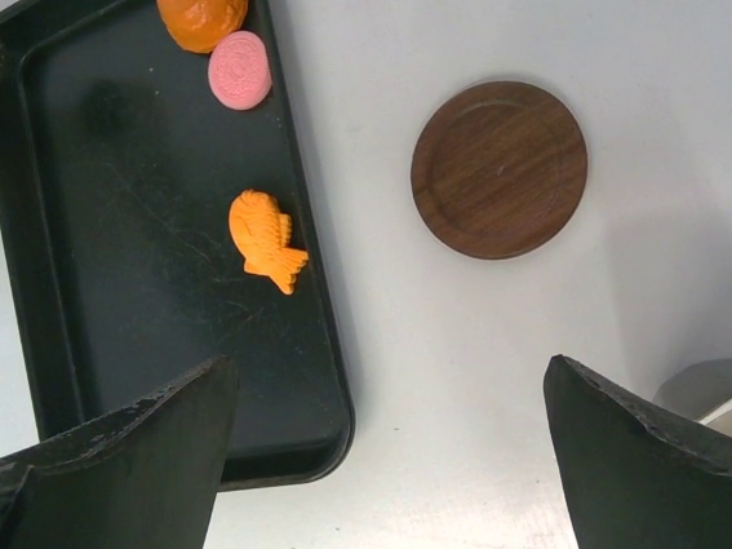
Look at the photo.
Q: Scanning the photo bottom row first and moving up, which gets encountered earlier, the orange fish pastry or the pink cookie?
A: The orange fish pastry
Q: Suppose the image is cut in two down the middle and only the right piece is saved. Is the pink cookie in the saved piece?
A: No
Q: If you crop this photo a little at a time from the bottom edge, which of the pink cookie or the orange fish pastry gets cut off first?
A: The orange fish pastry
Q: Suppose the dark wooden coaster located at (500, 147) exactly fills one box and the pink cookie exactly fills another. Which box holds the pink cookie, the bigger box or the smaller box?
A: The smaller box
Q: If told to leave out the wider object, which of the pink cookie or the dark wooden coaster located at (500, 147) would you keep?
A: The pink cookie
